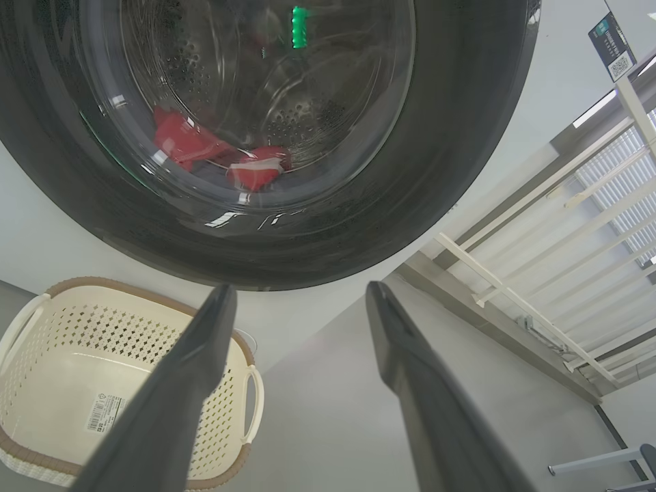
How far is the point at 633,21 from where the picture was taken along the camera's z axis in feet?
0.977

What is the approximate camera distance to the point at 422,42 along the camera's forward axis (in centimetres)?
28.3

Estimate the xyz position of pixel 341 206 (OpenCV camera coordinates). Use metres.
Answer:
(0.015, -0.043, 0.373)

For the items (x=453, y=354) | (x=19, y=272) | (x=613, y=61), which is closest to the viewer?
(x=613, y=61)

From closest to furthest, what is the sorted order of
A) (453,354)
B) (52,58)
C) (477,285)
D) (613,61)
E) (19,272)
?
(52,58) → (613,61) → (19,272) → (453,354) → (477,285)

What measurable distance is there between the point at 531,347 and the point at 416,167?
1.976 meters

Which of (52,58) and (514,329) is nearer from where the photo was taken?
(52,58)

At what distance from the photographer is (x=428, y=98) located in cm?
30.7

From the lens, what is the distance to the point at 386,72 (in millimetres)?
322

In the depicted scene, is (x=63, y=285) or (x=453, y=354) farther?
(x=453, y=354)

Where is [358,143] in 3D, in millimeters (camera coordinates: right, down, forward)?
(33, -110, 362)

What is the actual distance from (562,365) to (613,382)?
1.856 ft

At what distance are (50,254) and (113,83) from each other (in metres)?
0.247

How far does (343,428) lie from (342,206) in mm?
564

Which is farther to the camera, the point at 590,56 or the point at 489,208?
the point at 489,208

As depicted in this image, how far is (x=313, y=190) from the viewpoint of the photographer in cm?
38.8

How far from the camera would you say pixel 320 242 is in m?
0.386

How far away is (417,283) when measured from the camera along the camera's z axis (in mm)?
1589

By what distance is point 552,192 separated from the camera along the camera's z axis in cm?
147.6

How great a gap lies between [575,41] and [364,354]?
0.825 metres

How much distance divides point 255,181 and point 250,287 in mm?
130

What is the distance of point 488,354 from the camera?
162.5 centimetres

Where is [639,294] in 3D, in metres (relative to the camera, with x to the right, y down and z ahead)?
(1.742, 0.273, 1.921)
